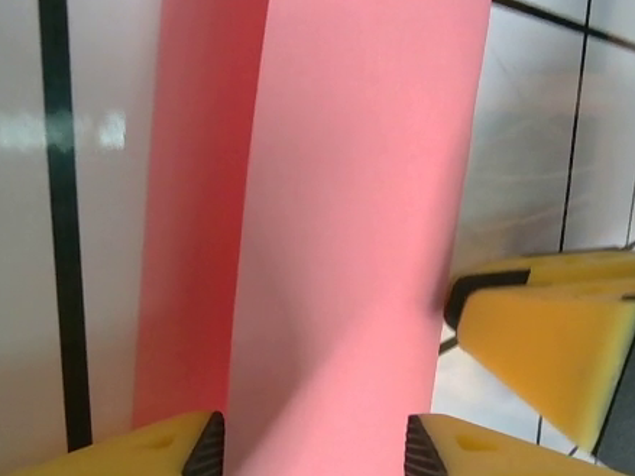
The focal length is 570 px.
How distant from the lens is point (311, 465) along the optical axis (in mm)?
126

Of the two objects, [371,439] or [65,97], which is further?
[371,439]

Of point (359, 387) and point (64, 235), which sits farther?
point (359, 387)

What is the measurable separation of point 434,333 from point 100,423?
9.7 cm

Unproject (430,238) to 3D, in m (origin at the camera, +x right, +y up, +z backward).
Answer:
(0.029, 0.000, -0.150)

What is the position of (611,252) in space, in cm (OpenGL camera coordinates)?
(9.3, -0.5, -18.1)

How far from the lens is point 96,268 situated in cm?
8.5

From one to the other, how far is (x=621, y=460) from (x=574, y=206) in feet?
0.439

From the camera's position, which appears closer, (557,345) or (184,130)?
(184,130)

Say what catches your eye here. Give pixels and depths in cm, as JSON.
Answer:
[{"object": "pink paper", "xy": [356, 170], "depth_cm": 11.9}]

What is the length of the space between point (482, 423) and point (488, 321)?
0.078m

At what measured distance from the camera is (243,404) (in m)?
0.105

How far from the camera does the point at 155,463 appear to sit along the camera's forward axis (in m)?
0.073

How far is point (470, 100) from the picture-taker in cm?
15.5

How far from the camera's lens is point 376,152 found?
12.4 centimetres

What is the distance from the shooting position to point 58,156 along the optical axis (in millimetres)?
78

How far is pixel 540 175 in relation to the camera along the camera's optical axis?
0.204 metres

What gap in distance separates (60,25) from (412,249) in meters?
0.095
